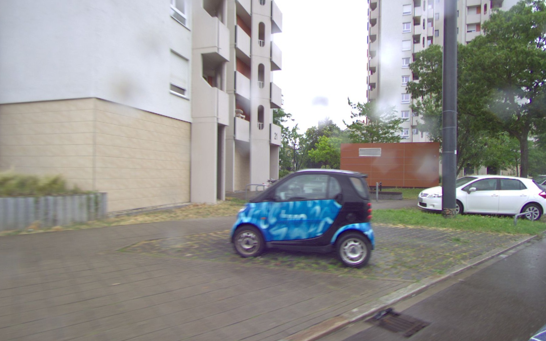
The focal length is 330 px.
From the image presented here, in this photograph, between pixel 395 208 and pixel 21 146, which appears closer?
pixel 21 146

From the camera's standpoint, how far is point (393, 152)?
25.8 meters

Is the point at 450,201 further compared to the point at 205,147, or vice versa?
the point at 205,147

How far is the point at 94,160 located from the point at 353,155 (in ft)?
69.7

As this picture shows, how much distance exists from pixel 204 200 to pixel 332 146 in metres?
26.6

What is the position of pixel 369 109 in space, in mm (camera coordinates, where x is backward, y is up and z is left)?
(-30289, 5441, -8891)

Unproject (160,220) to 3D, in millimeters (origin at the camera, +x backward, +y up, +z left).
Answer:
(-8735, -1288, 2986)

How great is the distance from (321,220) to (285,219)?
610 mm

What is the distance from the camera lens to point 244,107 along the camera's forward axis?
2229cm

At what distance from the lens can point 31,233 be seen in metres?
7.07

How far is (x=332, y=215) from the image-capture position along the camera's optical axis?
17.8ft

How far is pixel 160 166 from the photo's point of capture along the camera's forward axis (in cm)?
1143

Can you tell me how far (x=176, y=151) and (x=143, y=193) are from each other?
2.24m

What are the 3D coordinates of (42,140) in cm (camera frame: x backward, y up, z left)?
(-955, 83, 661)

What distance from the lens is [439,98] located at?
2034cm

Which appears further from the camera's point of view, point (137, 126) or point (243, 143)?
point (243, 143)

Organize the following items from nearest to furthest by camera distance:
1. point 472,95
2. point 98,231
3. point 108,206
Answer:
point 98,231 < point 108,206 < point 472,95

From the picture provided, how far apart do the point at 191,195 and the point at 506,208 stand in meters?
11.6

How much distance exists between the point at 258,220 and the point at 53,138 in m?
7.23

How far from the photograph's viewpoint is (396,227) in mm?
8839

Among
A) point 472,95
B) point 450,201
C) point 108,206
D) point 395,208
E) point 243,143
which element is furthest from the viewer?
point 243,143

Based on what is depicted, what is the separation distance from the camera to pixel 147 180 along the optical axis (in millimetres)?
10859

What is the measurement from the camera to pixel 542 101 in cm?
1497
